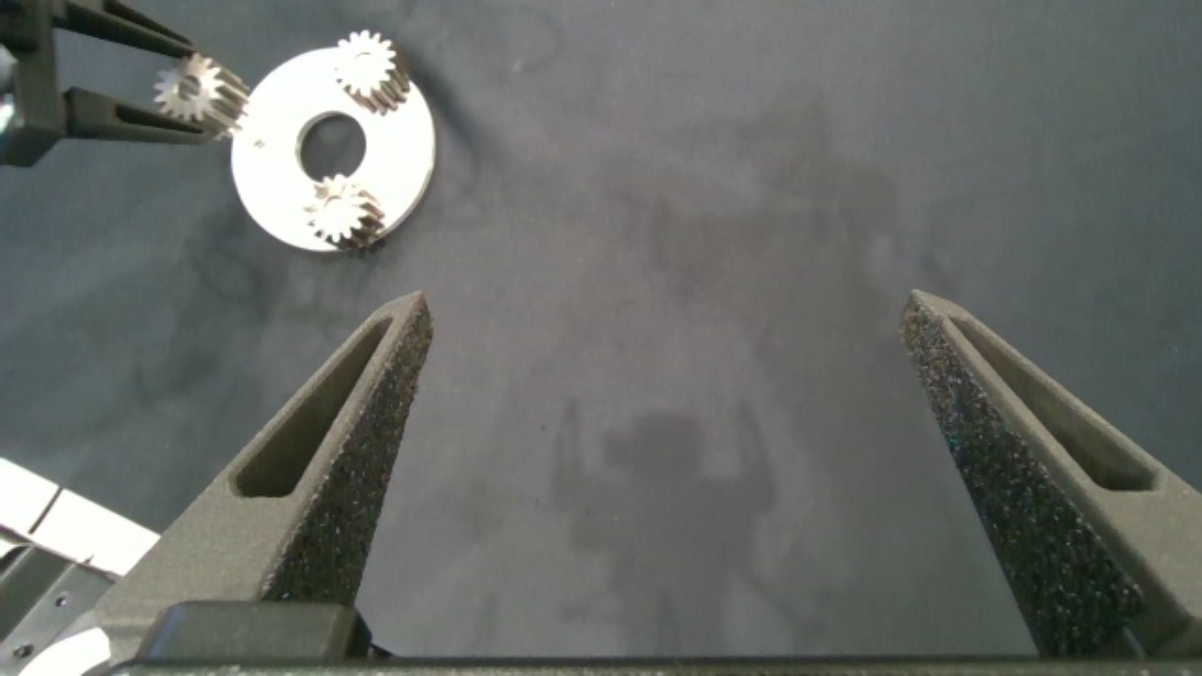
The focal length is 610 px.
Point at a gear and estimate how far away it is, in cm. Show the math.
Pixel: (369, 72)
Endpoints: (349, 94), (393, 50)
Span in the image = sqrt((393 - 349)^2 + (94 - 50)^2) = 62 px
Actual span ≈ 3.8 cm
Distance = focal length * actual span / span in the image = 610 * 3.8 / 62 = 37.4 cm
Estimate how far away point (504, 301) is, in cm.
38.9
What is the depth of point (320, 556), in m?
0.078
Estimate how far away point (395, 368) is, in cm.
10.4
